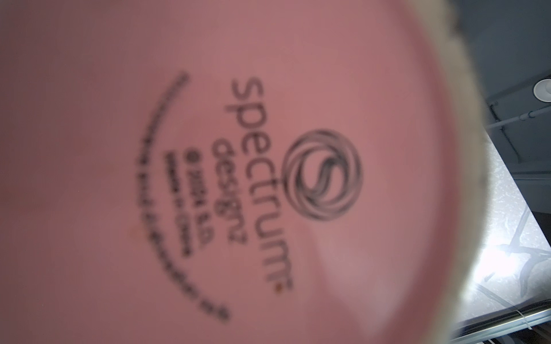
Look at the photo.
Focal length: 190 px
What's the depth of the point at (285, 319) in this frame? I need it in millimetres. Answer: Approx. 64 millimetres.
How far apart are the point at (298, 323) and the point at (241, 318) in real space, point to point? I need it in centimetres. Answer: Approx. 3.3 centimetres.
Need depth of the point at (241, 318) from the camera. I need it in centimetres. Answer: Approx. 9.4 centimetres.
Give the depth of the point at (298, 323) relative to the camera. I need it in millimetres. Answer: Approx. 107 millimetres.
